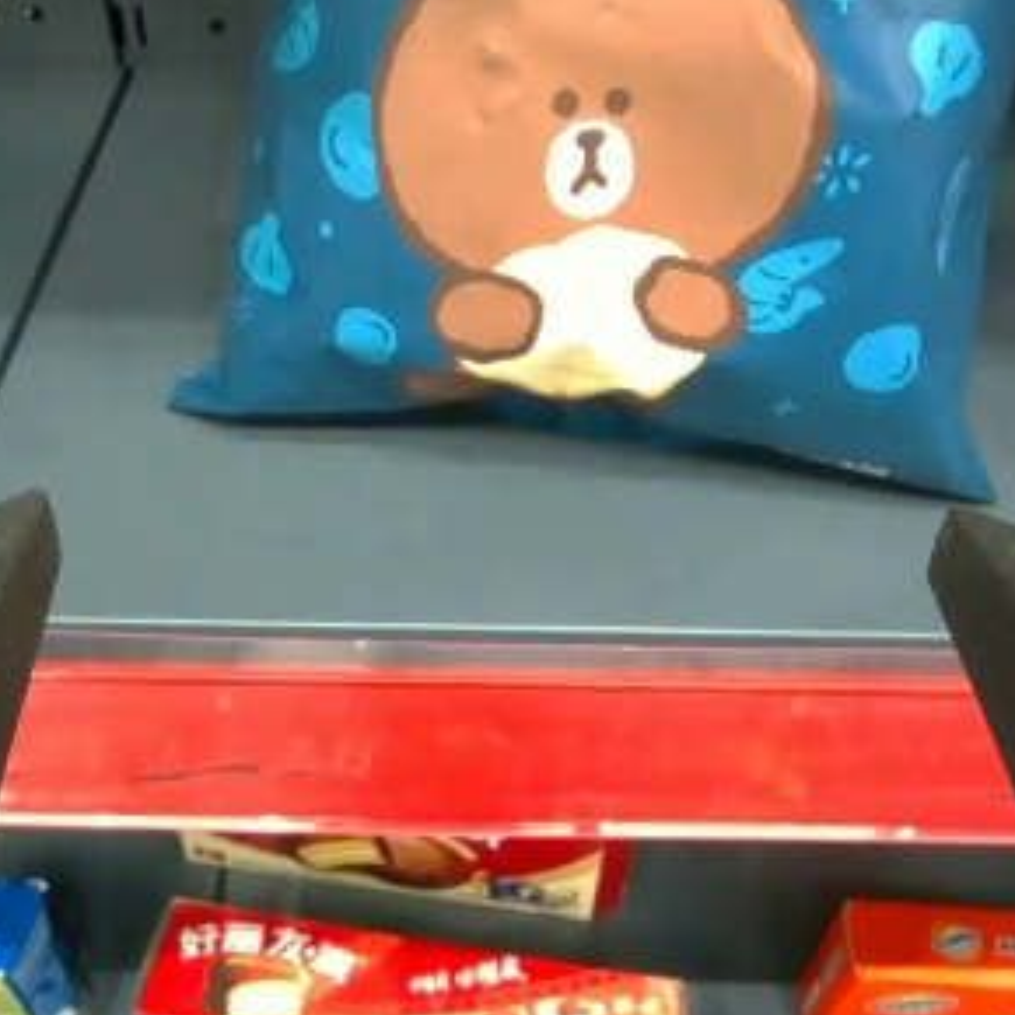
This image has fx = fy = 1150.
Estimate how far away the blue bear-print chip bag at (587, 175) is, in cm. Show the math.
Actual size: about 16.1 cm
Endpoints: (253, 140), (987, 217)
Apparent size = sqrt((987 - 253)^2 + (217 - 140)^2) = 738 px
Depth = focal length * actual size / apparent size = 1150 * 16.1 / 738 = 25.1 cm
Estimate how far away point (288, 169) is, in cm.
25.2
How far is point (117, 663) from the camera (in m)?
0.272
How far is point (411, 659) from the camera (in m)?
0.269
